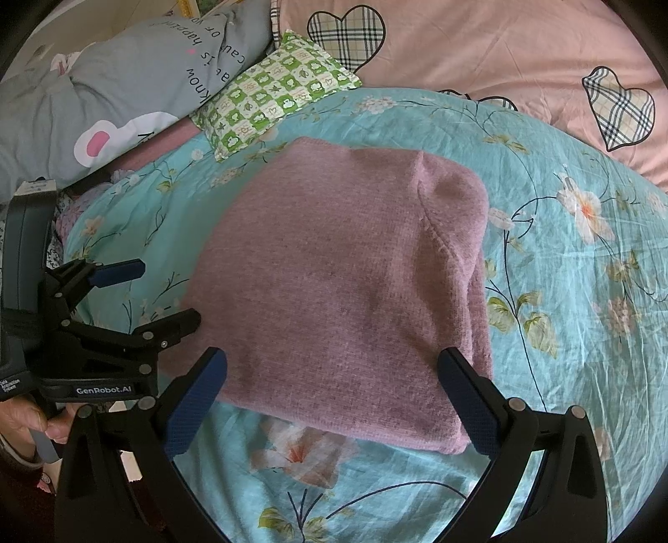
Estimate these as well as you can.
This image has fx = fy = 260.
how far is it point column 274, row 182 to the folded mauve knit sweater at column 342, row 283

I get 0.135 m.

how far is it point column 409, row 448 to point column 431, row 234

I get 0.137 m.

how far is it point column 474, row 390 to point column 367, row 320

I get 0.069 m.

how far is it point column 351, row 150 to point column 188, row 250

I get 0.234 m.

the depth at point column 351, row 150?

Maybe 0.290 m.

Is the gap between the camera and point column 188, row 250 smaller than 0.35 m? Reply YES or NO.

YES

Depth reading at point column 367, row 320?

It's 0.135 m away.

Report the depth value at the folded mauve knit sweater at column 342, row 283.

Close to 0.146 m.

